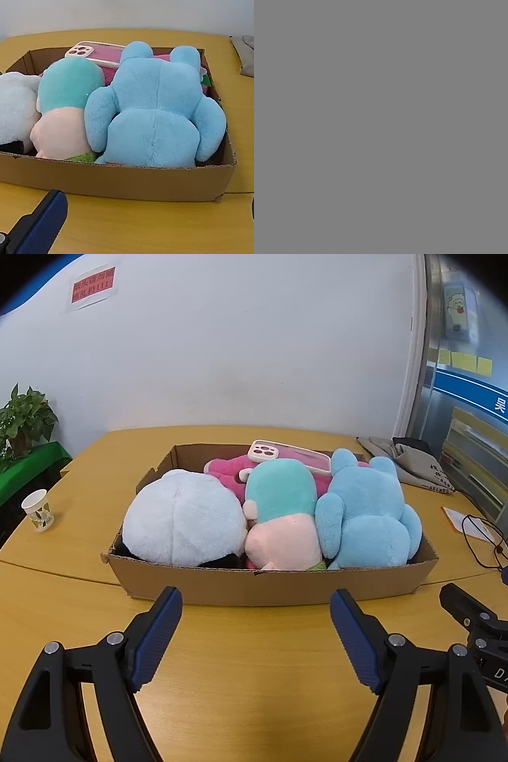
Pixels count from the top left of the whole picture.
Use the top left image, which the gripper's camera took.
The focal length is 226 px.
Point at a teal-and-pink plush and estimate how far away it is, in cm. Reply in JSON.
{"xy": [64, 108], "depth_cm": 24.3}
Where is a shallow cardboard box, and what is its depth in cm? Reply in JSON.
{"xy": [104, 179], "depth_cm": 23.5}
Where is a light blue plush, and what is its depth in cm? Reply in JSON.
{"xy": [156, 111], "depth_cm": 24.0}
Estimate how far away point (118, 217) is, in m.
0.257
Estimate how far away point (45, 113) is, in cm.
24.4
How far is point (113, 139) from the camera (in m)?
0.239
